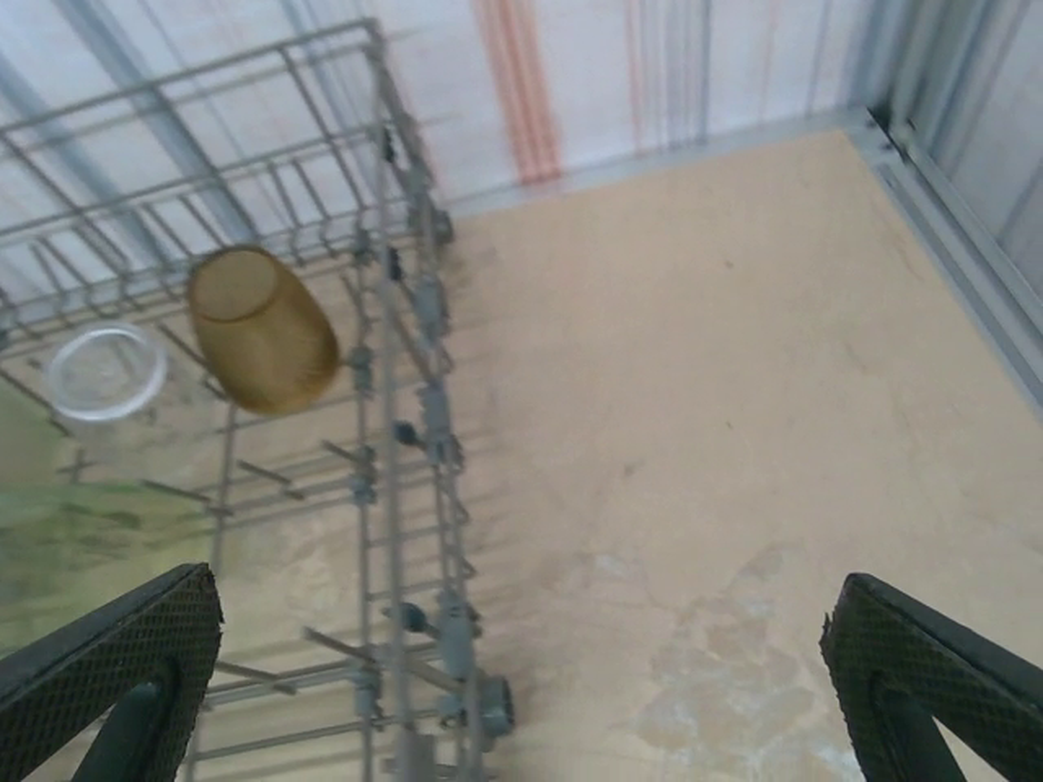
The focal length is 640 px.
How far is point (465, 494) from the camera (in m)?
0.39
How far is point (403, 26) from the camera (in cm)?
44.3
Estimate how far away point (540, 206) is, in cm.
51.0
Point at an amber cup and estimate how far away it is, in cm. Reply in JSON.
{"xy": [263, 331], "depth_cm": 33.3}
